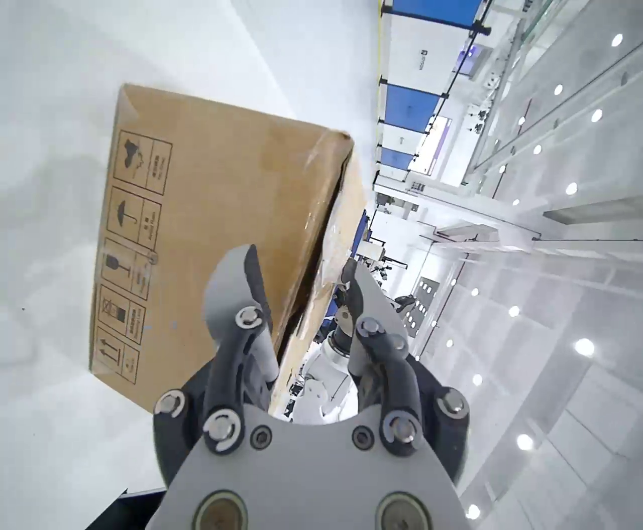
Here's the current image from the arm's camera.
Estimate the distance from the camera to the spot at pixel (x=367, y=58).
273.4 cm
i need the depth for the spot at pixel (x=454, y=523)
4.4 cm
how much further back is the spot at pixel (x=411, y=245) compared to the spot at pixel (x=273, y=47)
615.6 cm
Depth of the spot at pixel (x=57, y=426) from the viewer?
18.2 cm
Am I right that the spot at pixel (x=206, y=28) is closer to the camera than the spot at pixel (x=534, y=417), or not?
yep
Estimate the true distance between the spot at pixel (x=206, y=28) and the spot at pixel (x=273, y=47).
136.6 cm
